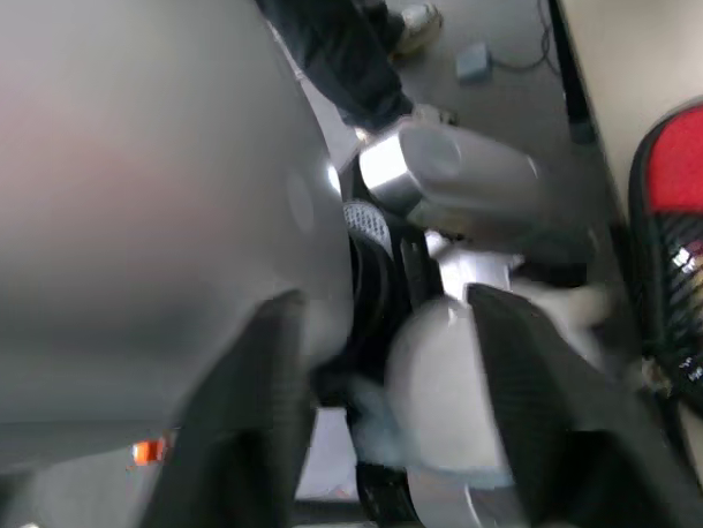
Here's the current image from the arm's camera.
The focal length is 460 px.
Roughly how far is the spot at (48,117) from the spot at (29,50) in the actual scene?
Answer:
about 14 millimeters
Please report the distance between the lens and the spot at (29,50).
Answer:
about 87 millimeters
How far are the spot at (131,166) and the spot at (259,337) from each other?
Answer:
about 48 millimeters
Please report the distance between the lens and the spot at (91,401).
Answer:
about 97 millimeters
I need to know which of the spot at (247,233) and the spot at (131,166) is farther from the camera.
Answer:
the spot at (247,233)
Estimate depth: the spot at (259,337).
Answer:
about 83 millimeters
